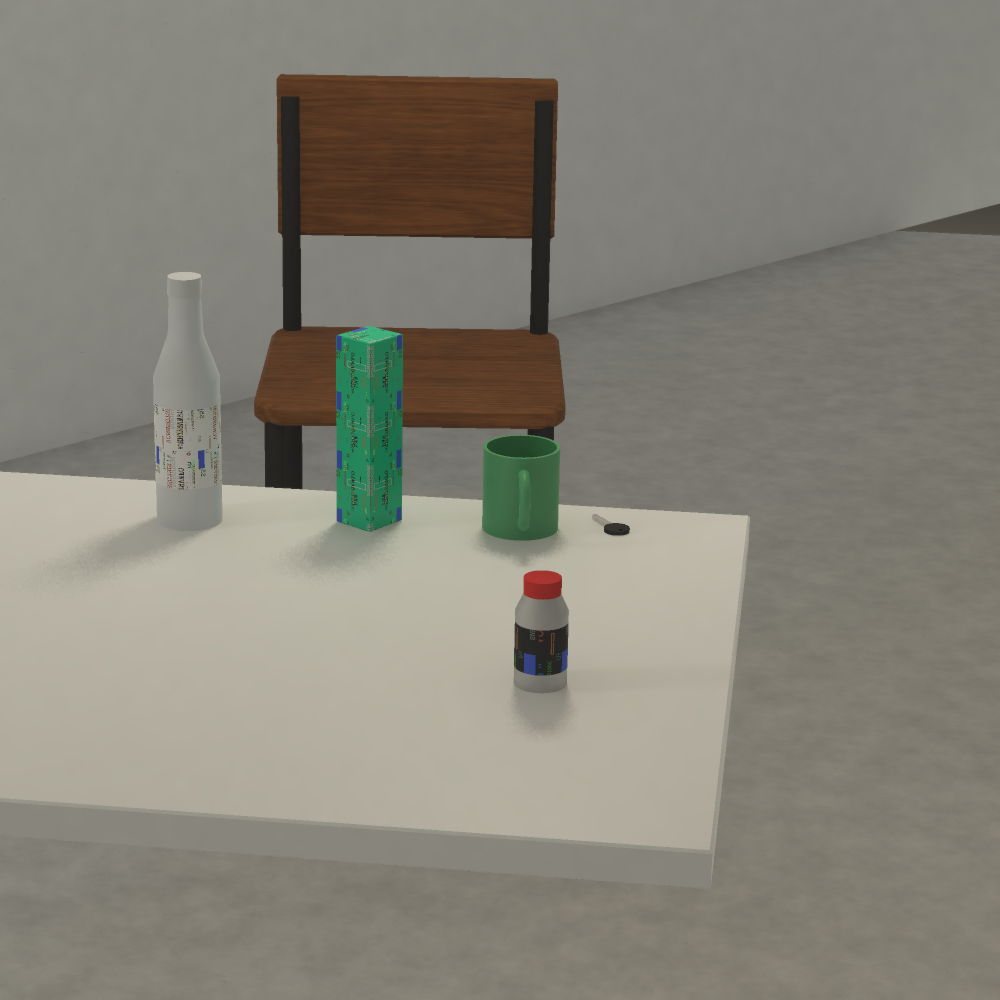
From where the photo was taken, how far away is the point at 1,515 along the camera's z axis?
95.27 inches

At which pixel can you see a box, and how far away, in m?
[369, 427], 2.361 m

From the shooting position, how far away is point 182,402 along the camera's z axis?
7.705ft

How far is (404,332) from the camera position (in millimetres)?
4035

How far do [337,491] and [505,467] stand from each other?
0.162m

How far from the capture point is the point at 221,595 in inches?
88.21

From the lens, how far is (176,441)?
2362mm

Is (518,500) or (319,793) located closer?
(319,793)

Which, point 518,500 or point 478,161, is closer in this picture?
point 518,500

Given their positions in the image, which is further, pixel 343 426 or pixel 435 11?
pixel 435 11

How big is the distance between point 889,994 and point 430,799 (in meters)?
1.354

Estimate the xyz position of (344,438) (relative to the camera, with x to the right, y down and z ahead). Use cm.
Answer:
(-14.1, -5.6, 238.6)

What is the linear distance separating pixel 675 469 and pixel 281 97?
1.279m

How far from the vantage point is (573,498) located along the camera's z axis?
185.55 inches

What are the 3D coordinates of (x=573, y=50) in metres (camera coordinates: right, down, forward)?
(0.159, -0.972, 5.682)

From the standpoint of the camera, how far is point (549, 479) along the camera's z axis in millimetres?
2373

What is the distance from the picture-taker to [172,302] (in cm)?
233.8

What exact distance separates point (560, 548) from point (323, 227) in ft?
5.646
